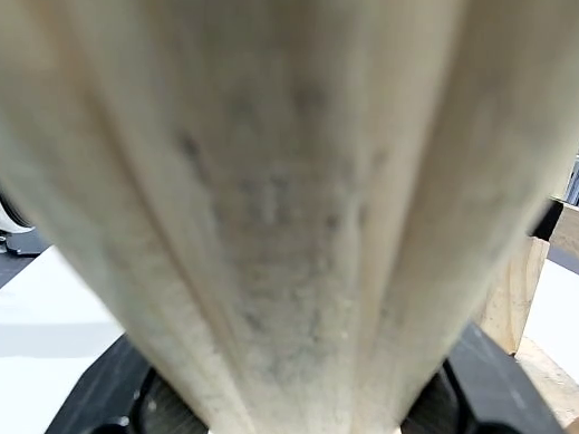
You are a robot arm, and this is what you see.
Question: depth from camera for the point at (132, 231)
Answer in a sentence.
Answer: The point at (132, 231) sits about 1.7 in away.

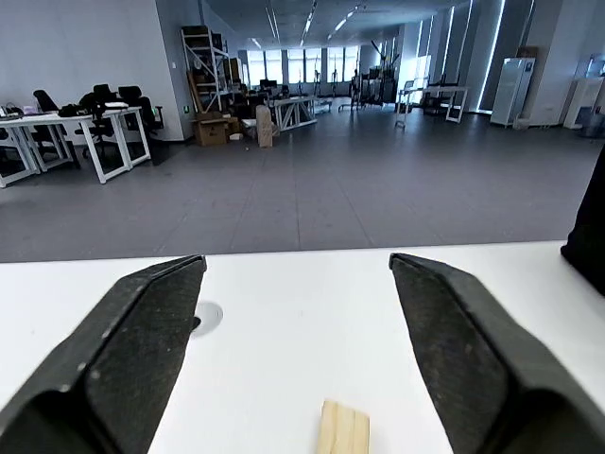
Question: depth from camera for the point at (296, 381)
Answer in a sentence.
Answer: The point at (296, 381) sits about 10.1 in away.

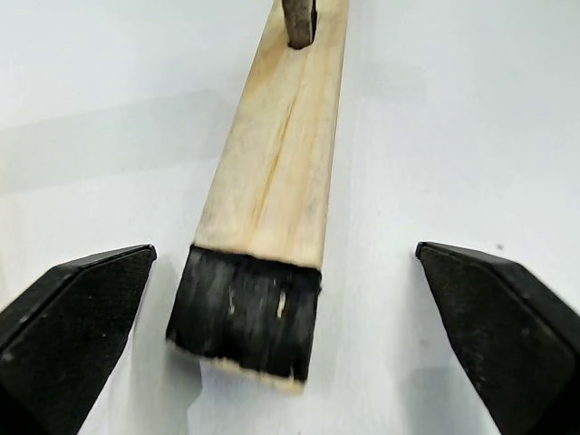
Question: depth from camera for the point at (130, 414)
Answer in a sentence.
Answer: The point at (130, 414) sits about 3.3 in away.

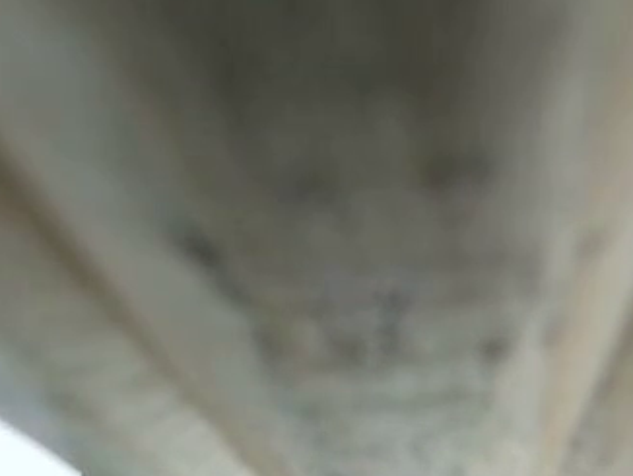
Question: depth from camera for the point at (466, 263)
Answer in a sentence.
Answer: The point at (466, 263) sits about 1.7 in away.

